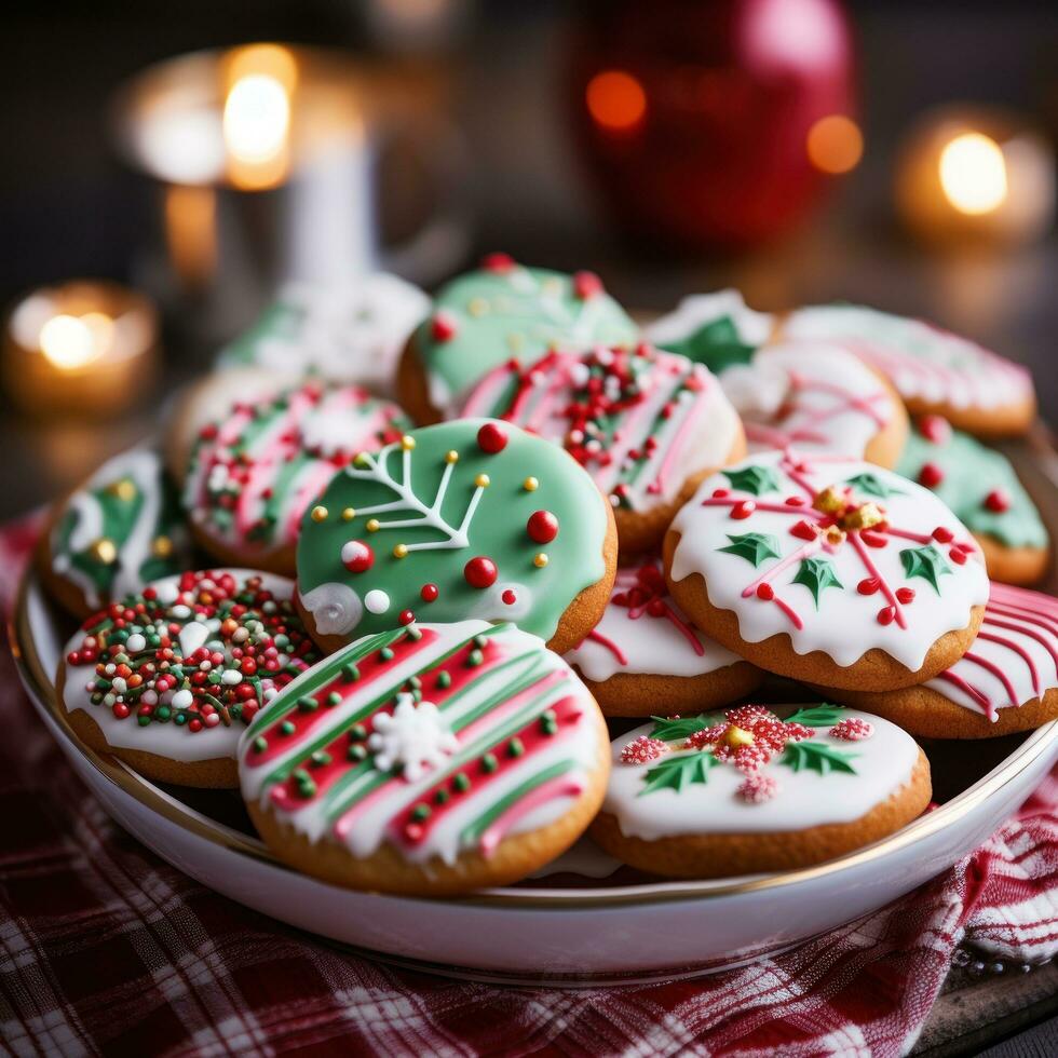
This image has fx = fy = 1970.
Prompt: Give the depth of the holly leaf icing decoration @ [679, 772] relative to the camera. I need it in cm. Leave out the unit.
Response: 38

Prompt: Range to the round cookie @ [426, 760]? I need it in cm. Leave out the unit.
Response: 37

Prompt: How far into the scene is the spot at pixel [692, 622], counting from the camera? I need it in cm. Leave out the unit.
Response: 41

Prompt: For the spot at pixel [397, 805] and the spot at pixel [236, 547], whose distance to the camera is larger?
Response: spot at pixel [236, 547]

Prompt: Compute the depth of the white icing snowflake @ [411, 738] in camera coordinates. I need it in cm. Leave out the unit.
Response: 37

